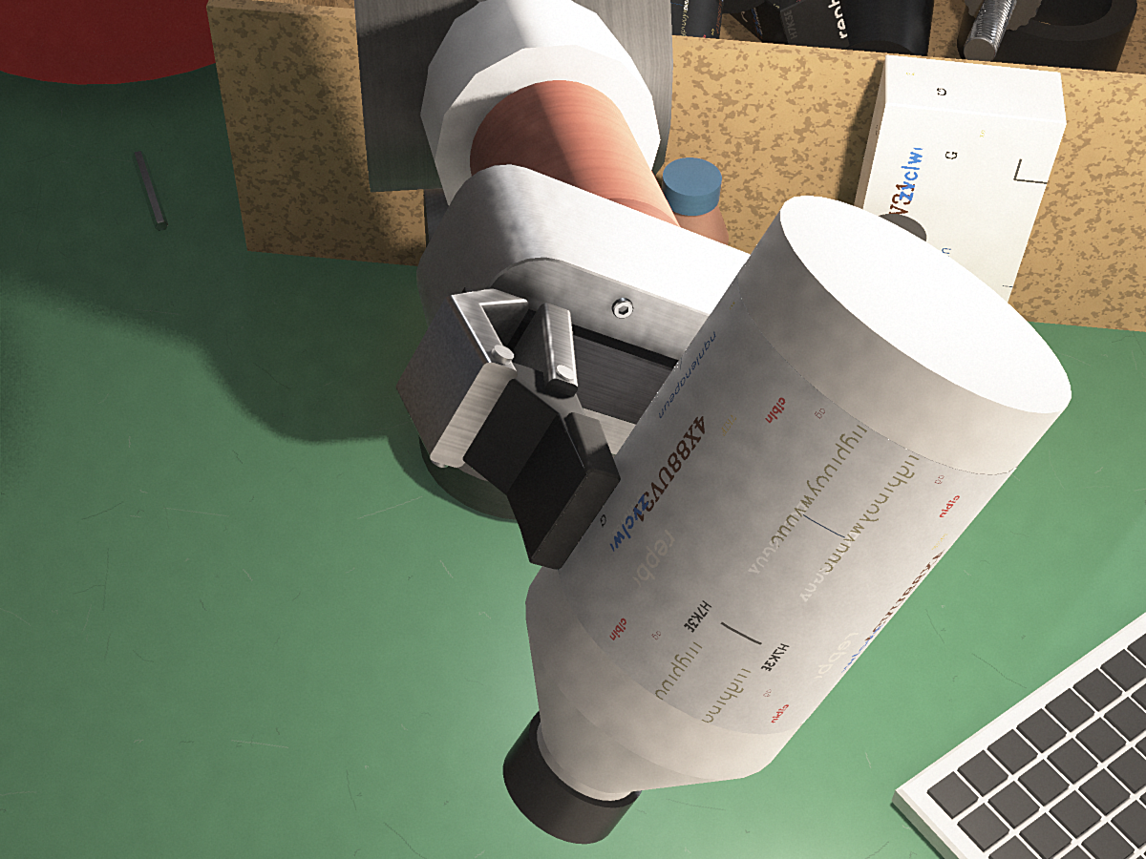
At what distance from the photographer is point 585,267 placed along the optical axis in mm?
362

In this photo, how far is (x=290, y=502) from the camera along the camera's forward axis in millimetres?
824

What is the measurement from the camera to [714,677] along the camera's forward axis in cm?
30.9

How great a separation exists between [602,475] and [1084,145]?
599 mm

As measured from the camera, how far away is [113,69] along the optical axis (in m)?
1.038

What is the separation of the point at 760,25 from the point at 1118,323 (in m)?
0.288

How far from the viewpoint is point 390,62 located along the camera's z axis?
0.481 m

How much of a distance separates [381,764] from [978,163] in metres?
0.405

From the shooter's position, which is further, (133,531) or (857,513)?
(133,531)

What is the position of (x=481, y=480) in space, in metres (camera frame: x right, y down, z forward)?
(-0.046, 0.026, 0.798)

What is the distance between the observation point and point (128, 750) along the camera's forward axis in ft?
2.385

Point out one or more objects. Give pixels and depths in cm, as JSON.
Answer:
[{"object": "bottle", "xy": [773, 512], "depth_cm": 29.1}]

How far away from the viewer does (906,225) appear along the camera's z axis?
30.96 inches

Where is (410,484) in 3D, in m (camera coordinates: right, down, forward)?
(-0.085, 0.029, 0.834)

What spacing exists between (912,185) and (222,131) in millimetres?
460

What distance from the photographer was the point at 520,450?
13.12 inches

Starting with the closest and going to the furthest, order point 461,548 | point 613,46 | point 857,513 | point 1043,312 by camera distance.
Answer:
point 857,513, point 613,46, point 461,548, point 1043,312

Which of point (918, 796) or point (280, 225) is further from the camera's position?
point (280, 225)
